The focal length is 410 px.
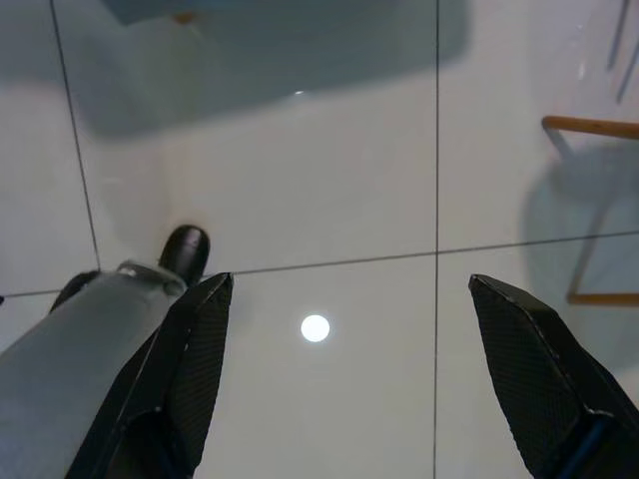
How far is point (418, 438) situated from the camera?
2.675 ft

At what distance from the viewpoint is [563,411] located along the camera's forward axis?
7.1 centimetres

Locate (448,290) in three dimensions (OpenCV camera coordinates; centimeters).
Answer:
(24.5, 10.8, 76.2)

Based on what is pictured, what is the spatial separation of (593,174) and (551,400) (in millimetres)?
894

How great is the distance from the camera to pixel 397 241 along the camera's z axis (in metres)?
0.721

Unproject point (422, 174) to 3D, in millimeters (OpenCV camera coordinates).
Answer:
(182, -105, 708)

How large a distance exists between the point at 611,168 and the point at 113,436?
979 mm

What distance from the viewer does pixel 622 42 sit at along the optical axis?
29.30 inches

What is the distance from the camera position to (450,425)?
827 millimetres

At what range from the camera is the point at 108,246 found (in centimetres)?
63.2

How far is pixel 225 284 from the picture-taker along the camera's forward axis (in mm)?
109

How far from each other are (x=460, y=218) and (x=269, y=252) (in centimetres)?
35.3

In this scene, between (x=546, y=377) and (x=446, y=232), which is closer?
(x=546, y=377)

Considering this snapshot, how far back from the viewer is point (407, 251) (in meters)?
0.730

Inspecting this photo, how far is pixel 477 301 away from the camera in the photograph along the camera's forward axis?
11.3 centimetres

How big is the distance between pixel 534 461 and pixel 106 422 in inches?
3.16

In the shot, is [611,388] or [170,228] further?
[170,228]

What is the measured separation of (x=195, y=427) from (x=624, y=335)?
1.051 meters

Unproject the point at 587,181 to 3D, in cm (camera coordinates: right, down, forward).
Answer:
(53.5, -10.5, 79.8)

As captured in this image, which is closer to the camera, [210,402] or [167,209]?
[210,402]

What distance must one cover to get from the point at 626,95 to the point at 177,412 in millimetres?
977
